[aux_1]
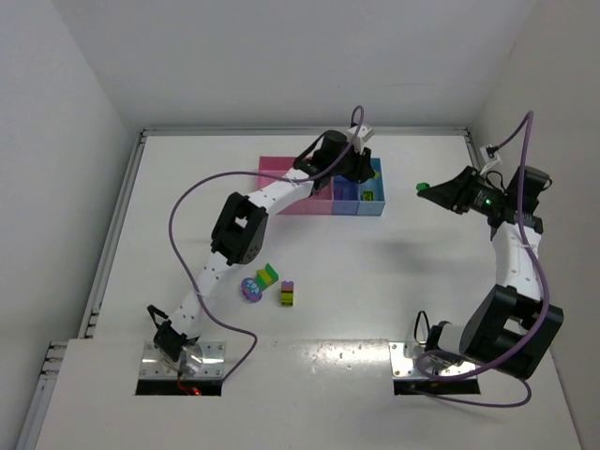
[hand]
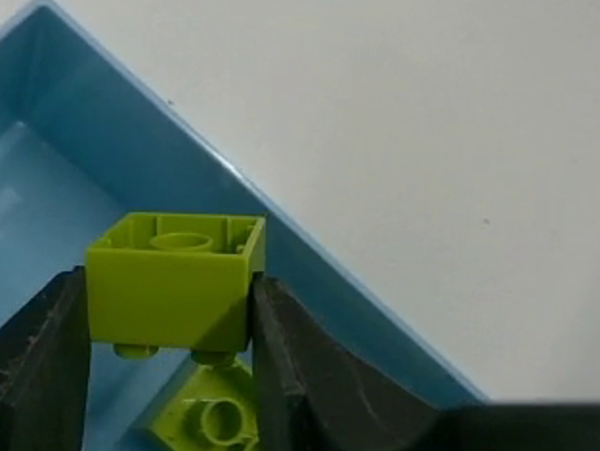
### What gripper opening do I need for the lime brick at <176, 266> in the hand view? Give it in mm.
The lime brick at <176, 266> in the hand view has a width of 31 mm.

